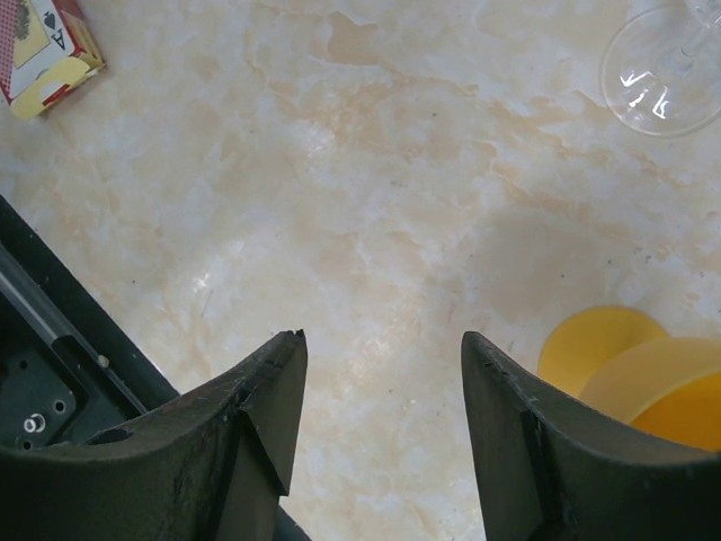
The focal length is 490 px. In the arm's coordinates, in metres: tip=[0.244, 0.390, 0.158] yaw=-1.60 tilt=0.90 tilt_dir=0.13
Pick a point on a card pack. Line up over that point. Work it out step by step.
Card pack: at (32, 52)
Where the gripper would land: (430, 313)
Error right in the picture ≈ -0.256 m
Error up in the picture ≈ 0.166 m
Picture right, in the arm's axes = (cos(yaw), sin(yaw)) = (cos(-1.60), sin(-1.60)) = (-0.029, -1.000)
Picture up, in the arm's axes = (-sin(yaw), cos(yaw)) = (1.000, -0.029)
Move = error right * picture right + error up * picture up = -0.256 * (-0.029, -1.000) + 0.166 * (1.000, -0.029) = (0.173, 0.251) m
New position = tip + move = (0.244, 0.390) + (0.173, 0.251) = (0.417, 0.641) m
Length of the move = sqrt(0.173^2 + 0.251^2) = 0.305 m
Lined up already (within 0.02 m)? 0.305 >= 0.02, so no
